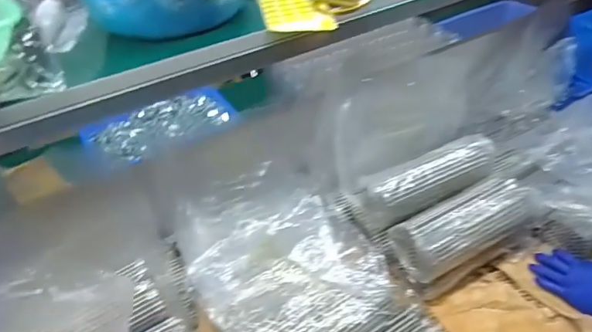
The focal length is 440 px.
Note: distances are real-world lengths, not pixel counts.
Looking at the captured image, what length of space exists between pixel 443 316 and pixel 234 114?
76.7 cm

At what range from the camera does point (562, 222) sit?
2.554 feet

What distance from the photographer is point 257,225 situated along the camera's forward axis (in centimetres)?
82.6

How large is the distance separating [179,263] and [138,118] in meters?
0.635

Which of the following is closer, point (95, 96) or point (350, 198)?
point (95, 96)

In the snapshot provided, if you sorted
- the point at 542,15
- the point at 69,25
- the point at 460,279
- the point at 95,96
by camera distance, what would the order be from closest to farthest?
the point at 95,96 → the point at 69,25 → the point at 460,279 → the point at 542,15

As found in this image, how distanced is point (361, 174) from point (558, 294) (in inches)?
15.87

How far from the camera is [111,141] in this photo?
1.214 metres

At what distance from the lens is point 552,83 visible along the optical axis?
90.0 centimetres

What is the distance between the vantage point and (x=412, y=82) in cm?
81.6

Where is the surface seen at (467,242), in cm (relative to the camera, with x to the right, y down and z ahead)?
(29.1, 13.0, 72.0)

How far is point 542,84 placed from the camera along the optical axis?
90.8cm

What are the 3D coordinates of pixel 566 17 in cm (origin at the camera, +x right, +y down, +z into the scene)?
(60.6, -33.4, 96.1)

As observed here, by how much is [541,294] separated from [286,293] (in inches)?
17.33

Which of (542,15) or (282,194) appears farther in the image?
(542,15)

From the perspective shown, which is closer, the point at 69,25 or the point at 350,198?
the point at 69,25

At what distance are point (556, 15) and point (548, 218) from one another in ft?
1.602

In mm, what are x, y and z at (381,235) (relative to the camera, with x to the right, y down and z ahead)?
(157, 128, 785)

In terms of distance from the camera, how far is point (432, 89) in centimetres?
83.4

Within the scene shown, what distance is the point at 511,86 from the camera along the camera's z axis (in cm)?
93.2

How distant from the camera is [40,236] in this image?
38.30 inches

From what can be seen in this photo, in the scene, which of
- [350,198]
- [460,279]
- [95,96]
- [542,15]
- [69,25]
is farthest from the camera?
[542,15]

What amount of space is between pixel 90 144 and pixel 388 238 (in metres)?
0.851
